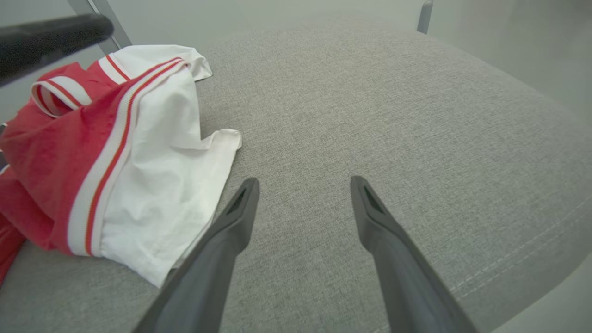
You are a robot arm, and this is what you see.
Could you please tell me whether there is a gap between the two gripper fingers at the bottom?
Yes, they are apart.
Which has the larger depth value, the spot at (457, 217) or the spot at (237, 29)? Tell me briefly.
It would be the spot at (237, 29).
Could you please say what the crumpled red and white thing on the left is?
A piece of fabric, possibly a garment
What's the distance from my viewpoint to the spot at (312, 280)? Tell me briefly.
13.3 cm or so.
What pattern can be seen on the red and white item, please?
Stripes
Which of these two is further from the camera: the garment at (116, 162), the spot at (398, 50)? Tell me briefly.
I think the spot at (398, 50).
